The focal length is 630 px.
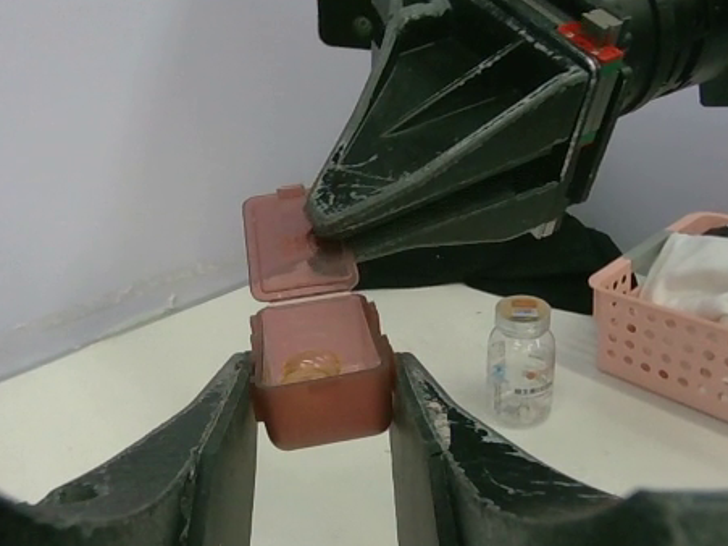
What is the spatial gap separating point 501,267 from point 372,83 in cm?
54.0

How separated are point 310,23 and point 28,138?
13.78 inches

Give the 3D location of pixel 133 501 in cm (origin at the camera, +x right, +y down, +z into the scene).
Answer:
(-2.5, 2.5, 6.8)

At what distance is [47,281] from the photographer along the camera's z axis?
645mm

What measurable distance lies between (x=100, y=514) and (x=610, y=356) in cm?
52.9

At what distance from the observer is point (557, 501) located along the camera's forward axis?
0.222ft

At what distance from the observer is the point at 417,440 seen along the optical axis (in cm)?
10.0

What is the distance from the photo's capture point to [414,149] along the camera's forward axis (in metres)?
0.170

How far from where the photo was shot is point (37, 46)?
57.3 cm

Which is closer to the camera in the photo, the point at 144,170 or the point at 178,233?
the point at 144,170

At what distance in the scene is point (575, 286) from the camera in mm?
659

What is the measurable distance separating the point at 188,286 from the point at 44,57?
0.290m

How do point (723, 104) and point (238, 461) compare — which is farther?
point (723, 104)

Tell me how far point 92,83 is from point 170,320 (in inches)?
10.17

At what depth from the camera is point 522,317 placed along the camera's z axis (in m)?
0.457

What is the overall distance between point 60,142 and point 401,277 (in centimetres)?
38.4

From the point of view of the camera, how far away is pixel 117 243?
68.2cm

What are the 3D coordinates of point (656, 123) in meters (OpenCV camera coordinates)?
(0.318, -0.163, 0.701)

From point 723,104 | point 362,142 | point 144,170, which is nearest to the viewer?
point 362,142

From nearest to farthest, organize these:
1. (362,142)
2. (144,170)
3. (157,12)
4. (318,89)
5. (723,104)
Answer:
(362,142) < (723,104) < (157,12) < (144,170) < (318,89)

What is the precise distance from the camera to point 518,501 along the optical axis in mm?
68

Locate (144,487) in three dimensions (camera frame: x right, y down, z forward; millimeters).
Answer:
(-26, 26, 74)

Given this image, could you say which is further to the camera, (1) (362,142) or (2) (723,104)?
(2) (723,104)
